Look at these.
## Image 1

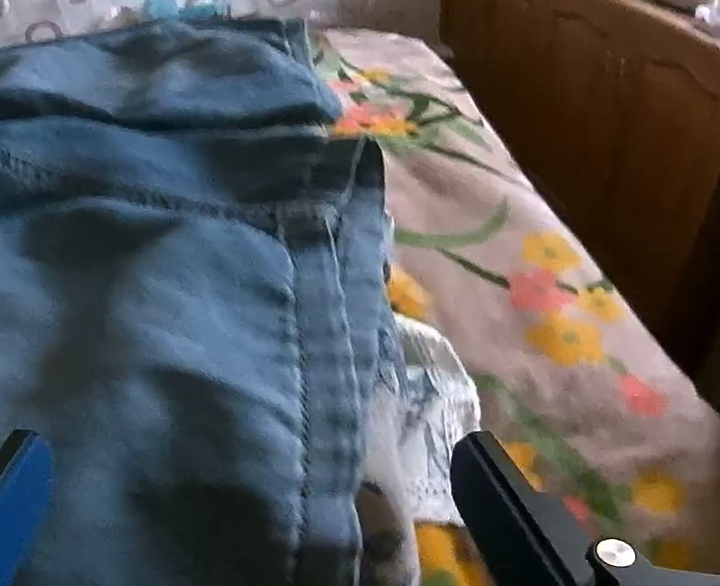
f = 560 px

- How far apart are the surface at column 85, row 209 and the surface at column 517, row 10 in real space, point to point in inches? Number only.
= 68
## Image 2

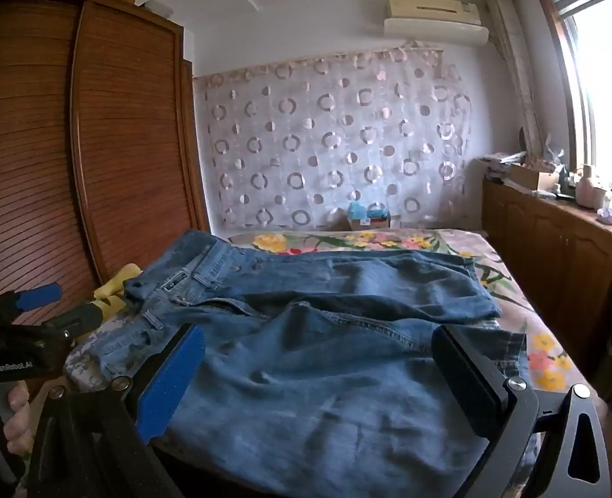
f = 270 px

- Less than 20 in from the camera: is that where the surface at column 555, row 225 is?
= No.
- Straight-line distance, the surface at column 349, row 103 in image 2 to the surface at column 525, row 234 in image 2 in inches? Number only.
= 60
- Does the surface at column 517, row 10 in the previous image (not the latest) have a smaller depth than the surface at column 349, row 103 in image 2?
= Yes.
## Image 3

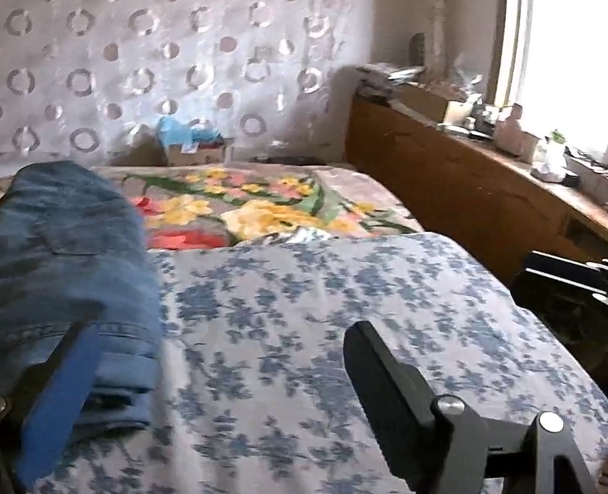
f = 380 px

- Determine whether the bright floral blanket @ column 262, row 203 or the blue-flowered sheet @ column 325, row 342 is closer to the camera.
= blue-flowered sheet
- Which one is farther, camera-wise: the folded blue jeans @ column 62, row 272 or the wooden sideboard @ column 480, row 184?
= wooden sideboard
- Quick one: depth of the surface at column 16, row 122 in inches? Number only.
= 60
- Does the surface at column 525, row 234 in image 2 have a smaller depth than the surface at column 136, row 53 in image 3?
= Yes.
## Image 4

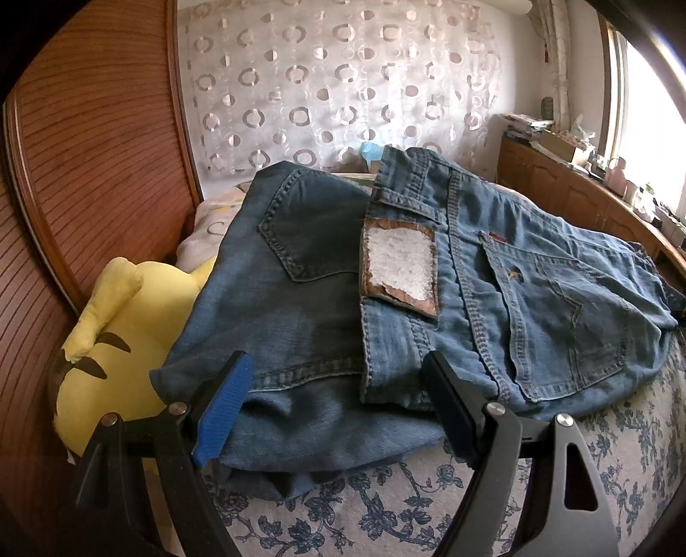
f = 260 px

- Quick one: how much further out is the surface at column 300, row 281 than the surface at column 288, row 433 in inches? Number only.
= 3
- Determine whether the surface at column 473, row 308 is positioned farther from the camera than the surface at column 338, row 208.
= No.
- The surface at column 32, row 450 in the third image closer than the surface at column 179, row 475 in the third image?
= Yes.
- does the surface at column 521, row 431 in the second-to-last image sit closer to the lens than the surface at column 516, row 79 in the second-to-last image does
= Yes.
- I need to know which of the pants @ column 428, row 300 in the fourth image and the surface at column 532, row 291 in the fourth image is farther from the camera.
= surface at column 532, row 291 in the fourth image
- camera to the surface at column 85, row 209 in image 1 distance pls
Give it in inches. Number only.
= 9
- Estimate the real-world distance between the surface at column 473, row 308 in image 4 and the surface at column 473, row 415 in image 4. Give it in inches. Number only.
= 4
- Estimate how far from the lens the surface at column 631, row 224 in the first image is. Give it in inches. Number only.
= 50
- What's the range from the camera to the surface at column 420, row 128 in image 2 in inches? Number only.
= 71
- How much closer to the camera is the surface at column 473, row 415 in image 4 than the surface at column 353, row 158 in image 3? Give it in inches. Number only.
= 90
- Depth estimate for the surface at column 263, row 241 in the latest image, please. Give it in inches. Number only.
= 8
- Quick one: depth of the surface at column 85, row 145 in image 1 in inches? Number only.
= 10
